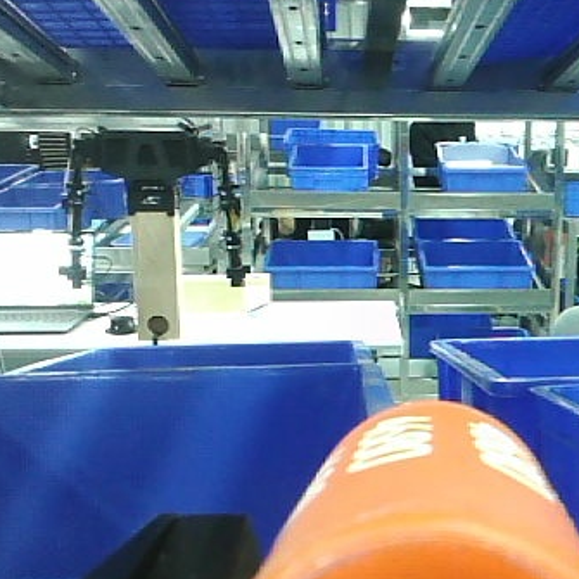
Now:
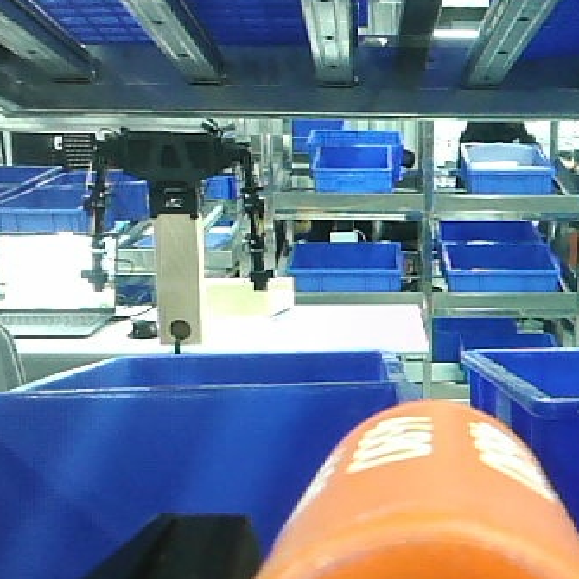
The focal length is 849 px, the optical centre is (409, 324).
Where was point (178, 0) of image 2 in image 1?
[156, 8]
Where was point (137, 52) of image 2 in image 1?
[115, 55]
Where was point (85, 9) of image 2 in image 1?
[66, 14]
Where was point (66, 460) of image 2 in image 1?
[53, 437]
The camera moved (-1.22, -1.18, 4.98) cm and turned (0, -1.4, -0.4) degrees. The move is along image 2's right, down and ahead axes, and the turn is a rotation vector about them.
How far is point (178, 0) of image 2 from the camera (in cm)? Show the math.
In image 1: (156, 8)
Lens distortion: small
Corrected for the turn = (156, 8) rotated by (0, 1.4, 0.4) degrees = (181, 9)
Parallax in y = 9 - 0 = 9 px, too small to triangulate
Estimated depth ≈ 75.7 cm
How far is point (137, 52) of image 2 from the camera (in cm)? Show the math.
In image 1: (115, 55)
Lens distortion: small
Corrected for the turn = (115, 55) rotated by (0, 1.4, 0.4) degrees = (140, 55)
Parallax in x = 140 - 137 = 3 px, too small to triangulate
Estimated depth ≈ 93.7 cm
